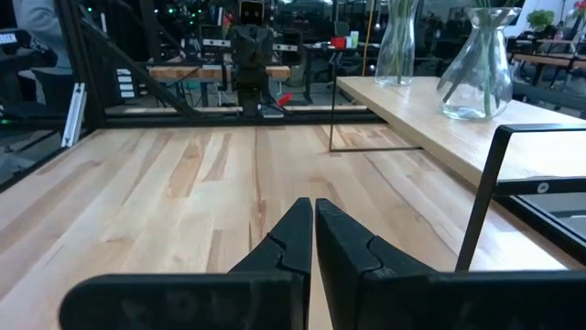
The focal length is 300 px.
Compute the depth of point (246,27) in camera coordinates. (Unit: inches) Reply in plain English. Point (246,27) has a depth from the camera of 20.9 inches.
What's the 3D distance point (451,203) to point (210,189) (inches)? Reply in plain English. The 3D distance between point (451,203) and point (210,189) comes to 14.3 inches.
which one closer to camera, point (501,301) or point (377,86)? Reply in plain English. Point (501,301) and point (377,86) differ in depth, and the closer of them is point (501,301).
